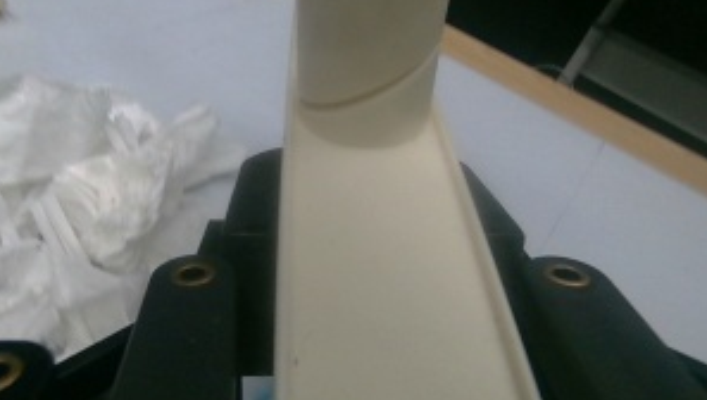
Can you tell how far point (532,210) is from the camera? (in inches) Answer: 10.5
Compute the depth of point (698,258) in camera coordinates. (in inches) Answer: 10.9
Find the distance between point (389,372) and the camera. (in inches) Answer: 2.6
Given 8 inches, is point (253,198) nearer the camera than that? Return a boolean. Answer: true
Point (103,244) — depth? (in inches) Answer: 6.9
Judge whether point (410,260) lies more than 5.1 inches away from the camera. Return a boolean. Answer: false
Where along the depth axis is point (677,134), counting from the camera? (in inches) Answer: 58.9
